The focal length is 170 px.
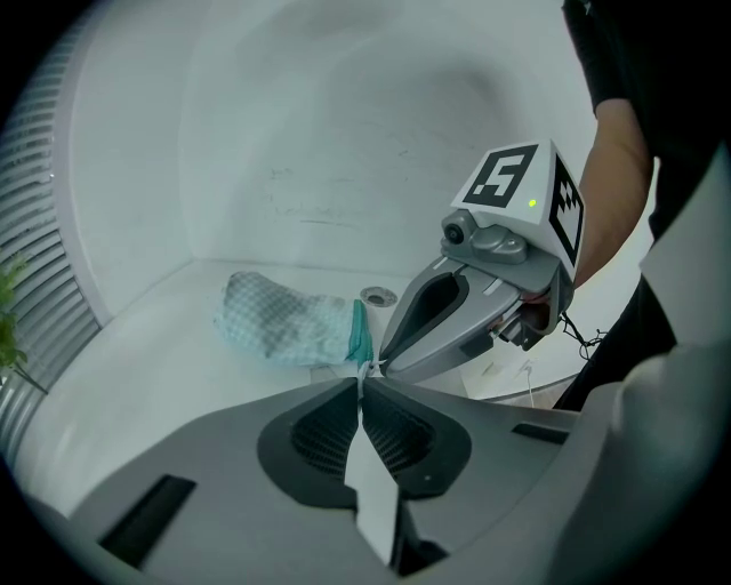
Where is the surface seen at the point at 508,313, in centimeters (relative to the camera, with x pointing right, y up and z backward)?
(8.6, -1.3, -8.4)

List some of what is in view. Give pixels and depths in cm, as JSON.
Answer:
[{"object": "pouch", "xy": [286, 326], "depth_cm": 19.1}]

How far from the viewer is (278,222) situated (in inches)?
13.75

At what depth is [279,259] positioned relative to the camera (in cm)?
39.2

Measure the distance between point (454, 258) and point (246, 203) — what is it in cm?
43.4

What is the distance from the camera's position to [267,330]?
16.9 centimetres

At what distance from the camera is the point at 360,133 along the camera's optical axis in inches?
10.18

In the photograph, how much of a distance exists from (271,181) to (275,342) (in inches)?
13.30

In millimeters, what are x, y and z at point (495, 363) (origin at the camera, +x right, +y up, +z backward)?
(564, -309, -605)

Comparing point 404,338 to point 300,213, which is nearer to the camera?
point 404,338

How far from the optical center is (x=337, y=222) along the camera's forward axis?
0.35 metres

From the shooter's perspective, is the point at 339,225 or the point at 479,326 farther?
the point at 339,225

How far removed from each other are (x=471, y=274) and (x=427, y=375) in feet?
0.26

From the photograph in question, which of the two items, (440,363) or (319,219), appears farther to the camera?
(319,219)

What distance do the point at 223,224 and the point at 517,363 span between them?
4.053 ft

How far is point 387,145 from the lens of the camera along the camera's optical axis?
0.27m

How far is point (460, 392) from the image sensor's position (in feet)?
0.54

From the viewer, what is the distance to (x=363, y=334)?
0.693ft
